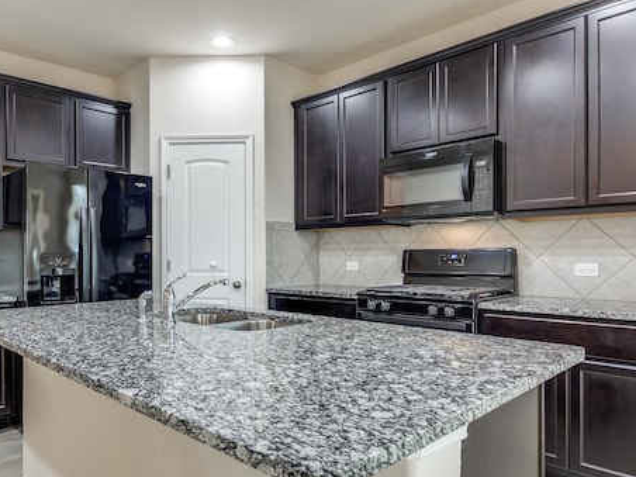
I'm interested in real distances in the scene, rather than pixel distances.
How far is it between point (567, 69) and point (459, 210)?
89 centimetres

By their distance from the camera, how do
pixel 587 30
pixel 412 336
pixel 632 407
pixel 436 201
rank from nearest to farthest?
pixel 412 336 → pixel 632 407 → pixel 587 30 → pixel 436 201

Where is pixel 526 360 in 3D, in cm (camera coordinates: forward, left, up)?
(126, -50, -30)

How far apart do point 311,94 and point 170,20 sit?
1322 millimetres

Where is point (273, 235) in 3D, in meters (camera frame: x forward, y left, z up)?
(3.86, 0.36, 0.02)

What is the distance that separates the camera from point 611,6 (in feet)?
8.48

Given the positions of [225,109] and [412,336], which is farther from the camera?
[225,109]

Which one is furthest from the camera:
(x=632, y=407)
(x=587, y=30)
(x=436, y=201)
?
(x=436, y=201)

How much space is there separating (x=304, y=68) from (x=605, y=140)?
237 cm

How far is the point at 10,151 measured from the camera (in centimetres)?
321

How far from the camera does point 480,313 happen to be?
268cm

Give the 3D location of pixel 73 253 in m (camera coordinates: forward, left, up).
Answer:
(3.12, 1.62, -0.10)

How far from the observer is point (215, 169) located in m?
3.75

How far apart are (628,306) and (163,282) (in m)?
2.89

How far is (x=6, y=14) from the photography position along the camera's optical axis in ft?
9.62

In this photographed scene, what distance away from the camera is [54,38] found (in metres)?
3.30

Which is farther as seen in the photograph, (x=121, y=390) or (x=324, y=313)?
(x=324, y=313)

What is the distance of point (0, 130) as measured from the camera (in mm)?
3177

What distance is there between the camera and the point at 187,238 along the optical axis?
3702 millimetres

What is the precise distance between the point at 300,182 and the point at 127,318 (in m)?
2.33

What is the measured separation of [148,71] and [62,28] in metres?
0.71

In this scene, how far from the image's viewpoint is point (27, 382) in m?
2.16

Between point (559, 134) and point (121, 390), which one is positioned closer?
point (121, 390)
